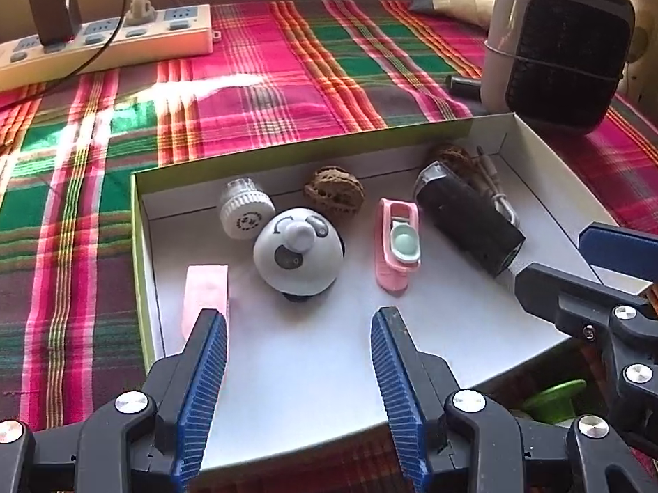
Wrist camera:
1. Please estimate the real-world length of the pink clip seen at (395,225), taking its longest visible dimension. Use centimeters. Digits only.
4.7
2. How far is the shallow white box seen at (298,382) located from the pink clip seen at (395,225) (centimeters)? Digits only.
8.7
